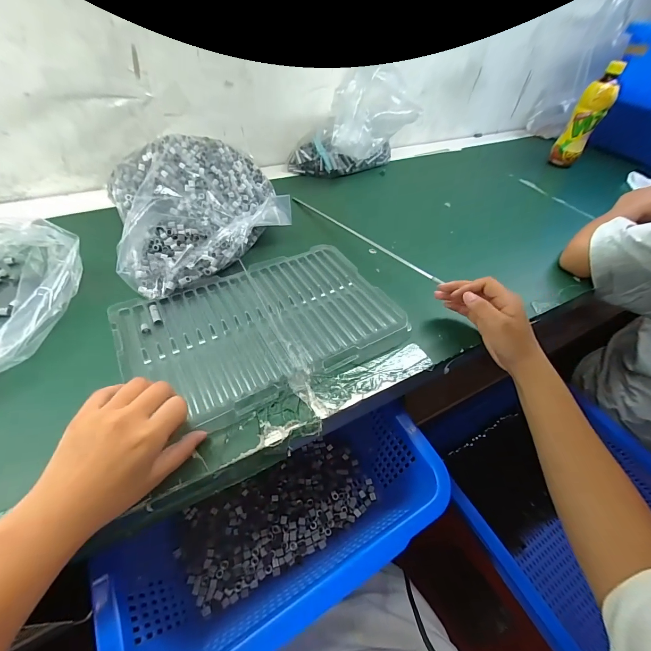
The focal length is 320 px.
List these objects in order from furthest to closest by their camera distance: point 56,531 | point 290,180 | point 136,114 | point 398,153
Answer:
1. point 398,153
2. point 290,180
3. point 136,114
4. point 56,531

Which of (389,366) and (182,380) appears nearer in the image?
(182,380)

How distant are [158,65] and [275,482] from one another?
670 millimetres

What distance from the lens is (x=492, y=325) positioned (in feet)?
1.105

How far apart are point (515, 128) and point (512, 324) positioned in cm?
89.9

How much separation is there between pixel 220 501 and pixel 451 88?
3.189 ft

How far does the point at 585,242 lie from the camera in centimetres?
46.5

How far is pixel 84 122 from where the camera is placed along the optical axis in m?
0.512

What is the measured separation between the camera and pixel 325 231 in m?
0.544

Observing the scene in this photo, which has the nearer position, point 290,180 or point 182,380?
point 182,380

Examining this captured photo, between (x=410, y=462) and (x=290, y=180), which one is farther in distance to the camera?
(x=290, y=180)

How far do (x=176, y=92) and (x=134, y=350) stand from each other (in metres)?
0.474

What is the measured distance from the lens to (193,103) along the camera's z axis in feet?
1.840

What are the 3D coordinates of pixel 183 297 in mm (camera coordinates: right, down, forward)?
(-179, -36, 399)

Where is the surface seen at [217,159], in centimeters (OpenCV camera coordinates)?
(-17.0, -26.1, 49.8)

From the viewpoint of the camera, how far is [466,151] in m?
0.822

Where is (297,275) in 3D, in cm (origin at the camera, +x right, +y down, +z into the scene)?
(-3.9, -6.9, 43.9)

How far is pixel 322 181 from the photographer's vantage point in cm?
67.7

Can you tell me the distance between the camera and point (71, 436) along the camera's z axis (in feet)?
0.753

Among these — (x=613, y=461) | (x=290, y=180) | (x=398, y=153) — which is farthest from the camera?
(x=398, y=153)

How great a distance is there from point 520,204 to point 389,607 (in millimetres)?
732

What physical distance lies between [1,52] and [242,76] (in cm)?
33.0

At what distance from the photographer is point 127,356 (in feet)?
1.092
